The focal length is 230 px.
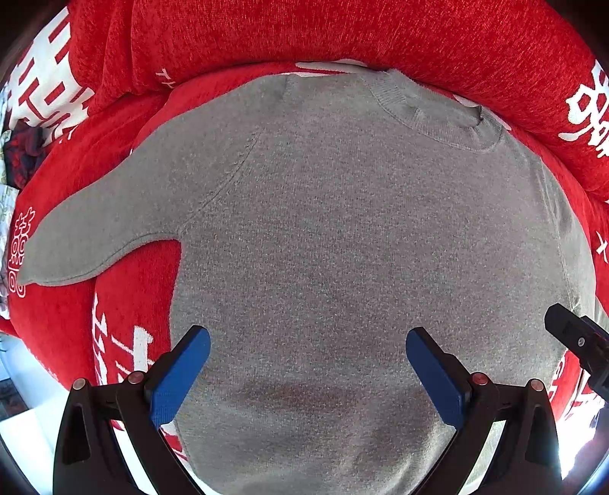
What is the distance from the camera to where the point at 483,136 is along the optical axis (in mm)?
212

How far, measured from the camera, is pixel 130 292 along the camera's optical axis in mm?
206

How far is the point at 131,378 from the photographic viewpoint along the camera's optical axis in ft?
0.207

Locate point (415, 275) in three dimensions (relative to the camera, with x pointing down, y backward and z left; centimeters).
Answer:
(1.5, -19.3, -9.7)

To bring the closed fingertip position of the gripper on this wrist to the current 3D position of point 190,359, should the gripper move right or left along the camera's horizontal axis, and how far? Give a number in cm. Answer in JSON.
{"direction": "left", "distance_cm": 5.2}

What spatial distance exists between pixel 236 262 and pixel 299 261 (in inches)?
2.13

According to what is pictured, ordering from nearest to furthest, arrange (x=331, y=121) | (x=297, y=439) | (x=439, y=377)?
(x=439, y=377) < (x=297, y=439) < (x=331, y=121)

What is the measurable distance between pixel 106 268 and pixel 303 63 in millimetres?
377

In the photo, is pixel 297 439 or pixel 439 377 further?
pixel 297 439

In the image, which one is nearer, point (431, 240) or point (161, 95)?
point (431, 240)

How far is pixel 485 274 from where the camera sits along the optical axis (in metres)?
0.193

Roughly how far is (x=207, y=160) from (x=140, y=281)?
145mm

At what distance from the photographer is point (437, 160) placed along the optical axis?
0.703ft

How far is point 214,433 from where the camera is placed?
160 mm

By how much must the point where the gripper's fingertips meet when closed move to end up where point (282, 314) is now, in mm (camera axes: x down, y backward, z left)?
(11, -56, 18)

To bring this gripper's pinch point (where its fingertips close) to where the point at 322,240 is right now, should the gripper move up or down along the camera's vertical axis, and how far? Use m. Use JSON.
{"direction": "up", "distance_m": 0.050}

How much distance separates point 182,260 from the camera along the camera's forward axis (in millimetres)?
191

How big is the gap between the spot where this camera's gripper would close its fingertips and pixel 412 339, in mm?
60

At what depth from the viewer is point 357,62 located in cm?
22.8

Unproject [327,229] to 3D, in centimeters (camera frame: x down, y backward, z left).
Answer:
(-2.6, -20.4, -1.9)

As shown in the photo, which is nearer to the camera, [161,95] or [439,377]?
[439,377]

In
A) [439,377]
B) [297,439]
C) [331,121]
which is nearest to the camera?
[439,377]

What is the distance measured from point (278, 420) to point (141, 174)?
0.296 m

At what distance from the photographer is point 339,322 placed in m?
0.183

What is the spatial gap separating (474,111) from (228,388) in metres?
0.447

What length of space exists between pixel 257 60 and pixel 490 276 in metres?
0.405

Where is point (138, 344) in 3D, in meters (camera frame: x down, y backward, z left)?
(0.093, -0.196, 0.181)
